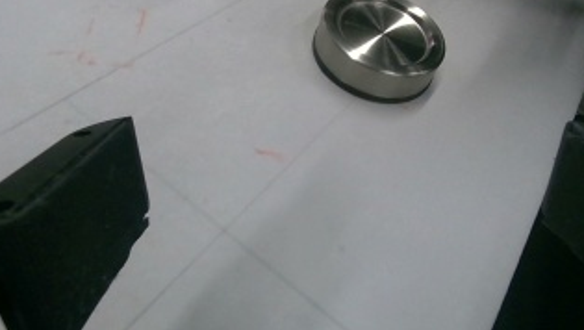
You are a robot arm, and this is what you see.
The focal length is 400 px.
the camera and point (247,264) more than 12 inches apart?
No.
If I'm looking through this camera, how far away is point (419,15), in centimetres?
23.3
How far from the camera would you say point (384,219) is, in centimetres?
17.6
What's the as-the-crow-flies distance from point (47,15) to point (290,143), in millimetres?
137
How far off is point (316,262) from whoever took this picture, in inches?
6.3
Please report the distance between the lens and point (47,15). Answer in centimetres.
20.8
